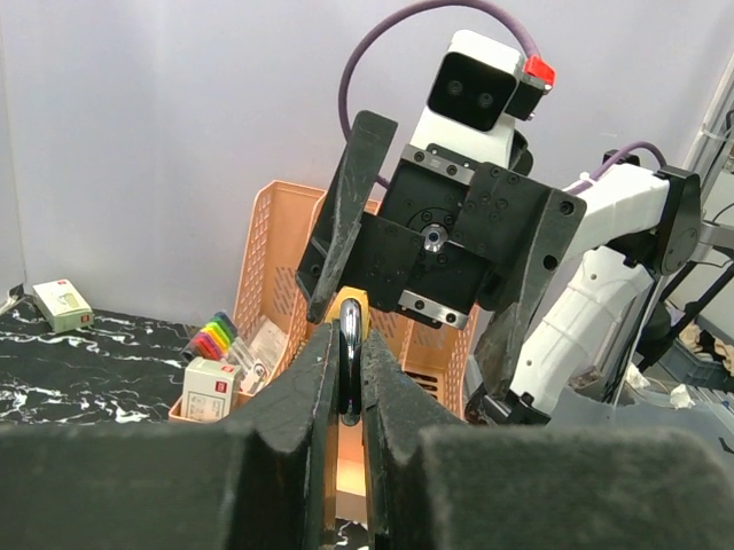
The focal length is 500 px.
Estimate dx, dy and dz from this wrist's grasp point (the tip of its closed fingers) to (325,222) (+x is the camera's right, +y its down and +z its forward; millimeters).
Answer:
(-18, -48, 125)

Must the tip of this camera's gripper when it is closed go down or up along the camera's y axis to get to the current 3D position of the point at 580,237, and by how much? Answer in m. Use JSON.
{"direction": "up", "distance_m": 0.053}

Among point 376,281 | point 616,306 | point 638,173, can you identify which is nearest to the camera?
point 376,281

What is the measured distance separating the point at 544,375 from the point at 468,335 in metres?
0.159

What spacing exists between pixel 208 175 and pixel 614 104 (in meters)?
0.611

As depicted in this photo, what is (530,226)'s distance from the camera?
0.269 metres

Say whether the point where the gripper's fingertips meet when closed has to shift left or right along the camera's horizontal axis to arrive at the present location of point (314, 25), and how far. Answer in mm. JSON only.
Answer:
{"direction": "left", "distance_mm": 67}

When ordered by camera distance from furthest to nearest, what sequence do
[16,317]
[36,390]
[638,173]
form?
[16,317]
[36,390]
[638,173]

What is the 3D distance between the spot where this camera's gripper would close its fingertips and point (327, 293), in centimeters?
6.7

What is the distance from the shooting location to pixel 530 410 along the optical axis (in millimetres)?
543

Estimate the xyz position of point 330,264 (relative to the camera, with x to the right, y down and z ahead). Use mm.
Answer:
(-16, -5, 220)

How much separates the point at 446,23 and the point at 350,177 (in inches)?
20.63

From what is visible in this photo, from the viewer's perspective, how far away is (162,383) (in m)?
0.696

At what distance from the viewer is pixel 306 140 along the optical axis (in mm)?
743

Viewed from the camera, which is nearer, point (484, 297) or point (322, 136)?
point (484, 297)

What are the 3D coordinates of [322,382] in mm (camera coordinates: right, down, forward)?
(-9, 21, 98)

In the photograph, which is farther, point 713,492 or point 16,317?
point 16,317

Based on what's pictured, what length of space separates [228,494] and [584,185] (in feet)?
1.673

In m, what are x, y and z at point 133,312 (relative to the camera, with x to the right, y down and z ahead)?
(-0.409, 0.065, 0.858)

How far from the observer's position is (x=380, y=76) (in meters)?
0.706

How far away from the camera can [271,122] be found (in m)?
0.736

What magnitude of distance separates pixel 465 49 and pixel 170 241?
0.681 m

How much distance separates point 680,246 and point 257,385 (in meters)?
0.517

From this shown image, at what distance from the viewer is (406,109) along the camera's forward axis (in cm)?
72.1

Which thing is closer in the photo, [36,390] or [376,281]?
[376,281]

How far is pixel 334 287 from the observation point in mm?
217

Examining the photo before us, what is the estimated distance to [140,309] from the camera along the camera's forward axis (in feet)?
2.870
